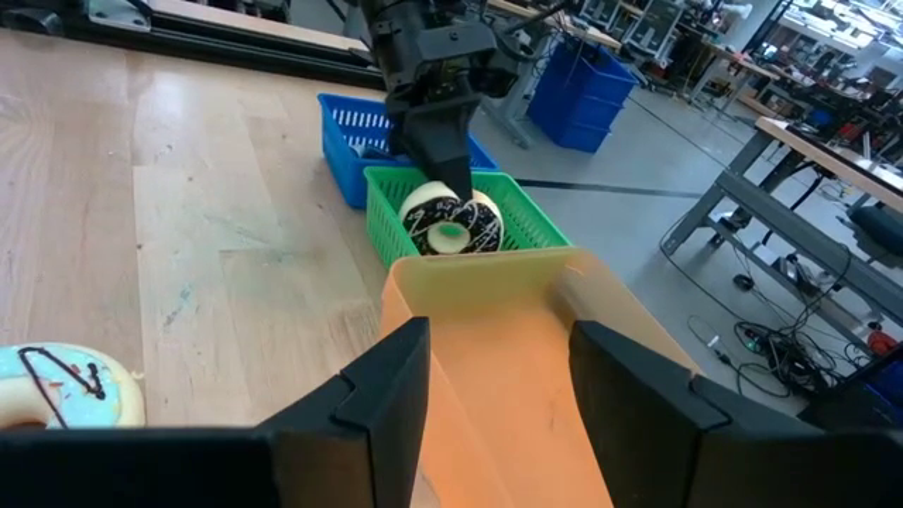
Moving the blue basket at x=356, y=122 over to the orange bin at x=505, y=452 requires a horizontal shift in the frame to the right.
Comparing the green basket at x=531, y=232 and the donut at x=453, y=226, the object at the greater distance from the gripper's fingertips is the green basket.
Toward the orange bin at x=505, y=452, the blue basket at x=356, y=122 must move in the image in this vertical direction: down.
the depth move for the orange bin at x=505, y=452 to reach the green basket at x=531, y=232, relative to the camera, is farther
